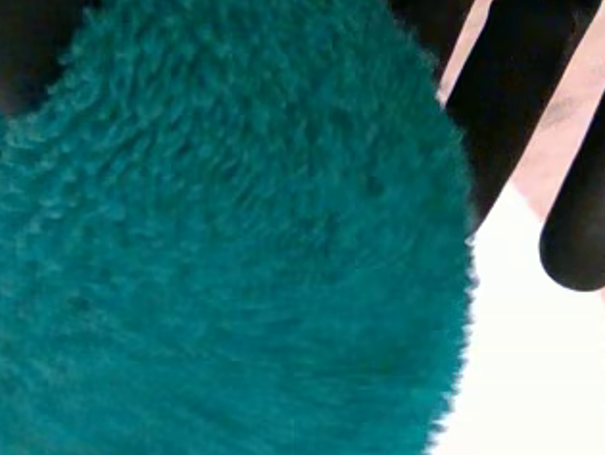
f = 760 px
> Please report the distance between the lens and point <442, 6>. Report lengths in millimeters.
Depth: 139 millimeters.
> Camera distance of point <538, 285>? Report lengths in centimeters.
It's about 53.5 centimeters away.
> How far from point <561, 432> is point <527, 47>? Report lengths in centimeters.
The distance is about 34.4 centimeters.
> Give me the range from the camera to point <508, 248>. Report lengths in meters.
Point <508, 248> sits about 0.545 meters away.
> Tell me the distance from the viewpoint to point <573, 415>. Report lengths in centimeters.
It's 44.4 centimeters away.
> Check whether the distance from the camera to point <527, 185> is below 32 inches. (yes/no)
yes
